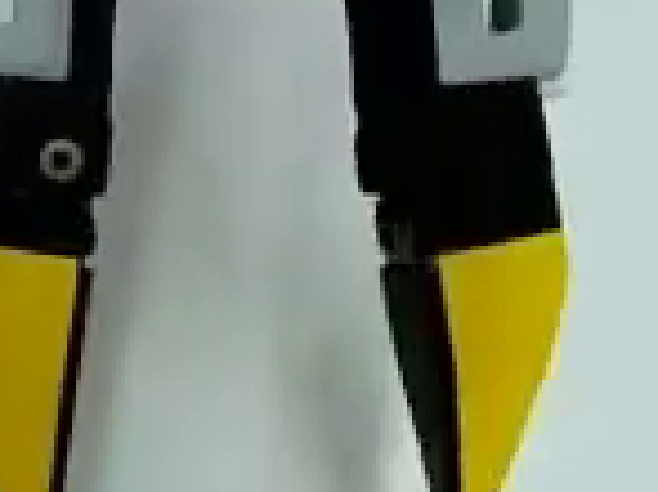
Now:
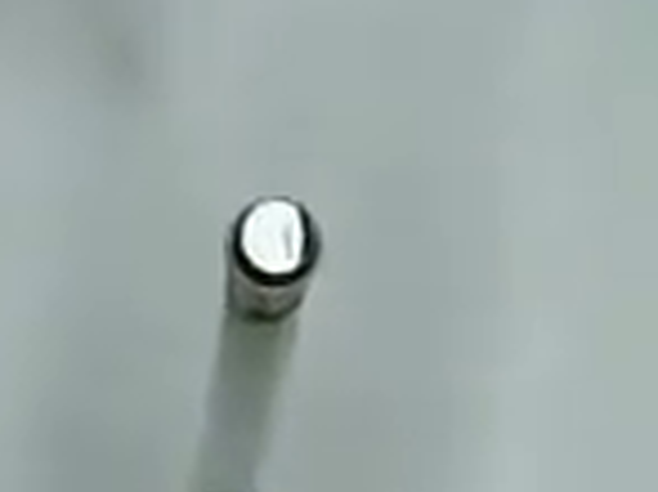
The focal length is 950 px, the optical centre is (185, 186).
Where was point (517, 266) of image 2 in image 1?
out of view
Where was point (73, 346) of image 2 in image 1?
out of view
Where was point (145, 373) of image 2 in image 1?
out of view
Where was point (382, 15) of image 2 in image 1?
out of view
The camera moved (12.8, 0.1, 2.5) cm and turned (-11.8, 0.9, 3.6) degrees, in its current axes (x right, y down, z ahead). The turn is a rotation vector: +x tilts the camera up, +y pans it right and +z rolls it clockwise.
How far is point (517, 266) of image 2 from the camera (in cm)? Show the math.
Match in image 1: out of view, so can't triangulate
Estimated depth ≈ 20.2 cm
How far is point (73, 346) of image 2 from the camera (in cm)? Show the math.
Match in image 1: out of view, so can't triangulate
Estimated depth ≈ 20.2 cm
